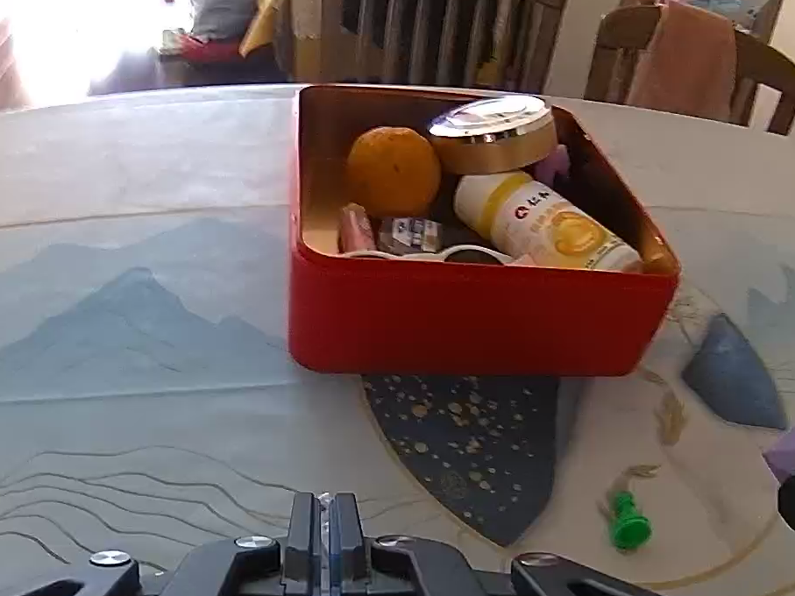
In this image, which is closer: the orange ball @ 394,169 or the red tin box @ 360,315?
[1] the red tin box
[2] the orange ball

[1]

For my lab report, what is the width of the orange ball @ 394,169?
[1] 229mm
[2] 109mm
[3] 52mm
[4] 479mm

[3]

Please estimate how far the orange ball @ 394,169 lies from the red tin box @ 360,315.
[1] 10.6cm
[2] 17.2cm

[1]

